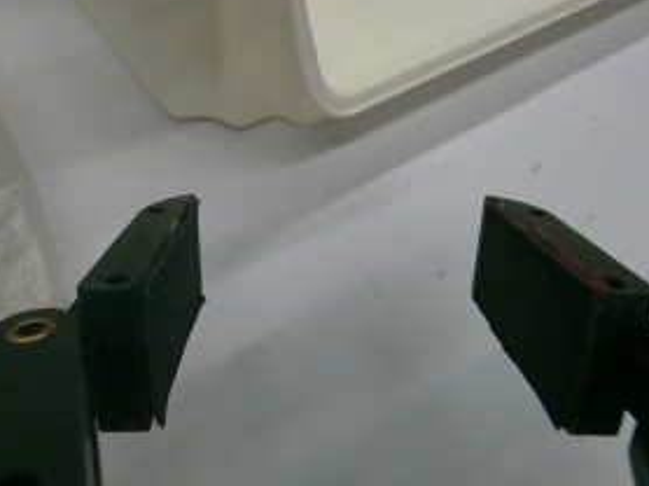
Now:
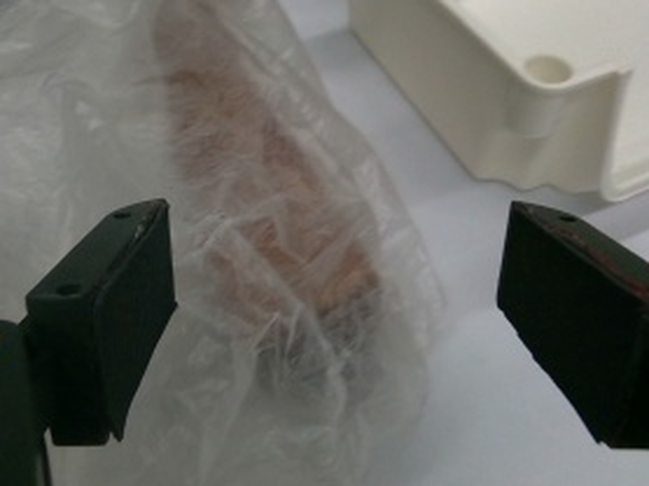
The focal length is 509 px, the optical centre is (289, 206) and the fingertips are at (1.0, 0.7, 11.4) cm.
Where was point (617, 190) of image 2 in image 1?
[339, 96]
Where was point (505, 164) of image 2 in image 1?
[195, 85]
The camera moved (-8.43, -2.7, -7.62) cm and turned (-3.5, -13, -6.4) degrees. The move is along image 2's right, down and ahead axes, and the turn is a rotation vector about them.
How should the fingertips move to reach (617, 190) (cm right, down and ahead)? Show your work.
Same point in image 1: (339, 96)
Lens distortion: small
Corrected for the turn = (339, 96) rotated by (3.5, 13, 6.4) degrees = (477, 70)
Disparity in x = 477 - 617 = -140 px
Pixels from centre = 477 - 289 = 188 px
Depth = (focal length · move right - pixels from centre · move ahead) / disparity = (509 · (-8.43) - 188 · (-7.62)) / (-140) = (-4290.87 - (-1432.56)) / (-140) = -2858.31 / (-140) = 20.4 cm
Right of the camera ≈ 13.3 cm
Down from the camera ≈ -0.6 cm
Offset = (right, down, depth) - fingertips = (13.3, -0.6, 20.4) - (1.0, 0.7, 11.4) = (12.3, -1.3, 9.0) cm
Would the fingertips close on that exact spot? no
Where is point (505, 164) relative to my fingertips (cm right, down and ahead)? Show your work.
Same point in image 1: (195, 85)
Lens distortion: small
Corrected for the turn = (195, 85) rotated by (3.5, 13, 6.4) degrees = (327, 50)
Disparity in x = 327 - 505 = -178 px
Pixels from centre = 327 - 289 = 38 px
Depth = (focal length · move right - pixels from centre · move ahead) / disparity = (509 · (-8.43) - 38 · (-7.62)) / (-178) = (-4290.87 - (-289.56)) / (-178) = -4001.31 / (-178) = 22.5 cm
Right of the camera = (x - centre x) · depth / focal length = (505 - 289) · 22.5 / 509 = 9.5 cm
Down from the camera = (y - centre y) · depth / focal length = (164 - 206) · 22.5 / 509 = -1.9 cm
Offset = (right, down, depth) - fingertips = (9.5, -1.9, 22.5) - (1.0, 0.7, 11.4) = (8.5, -2.6, 11.1) cm
Would the fingertips close on that exact spot? no
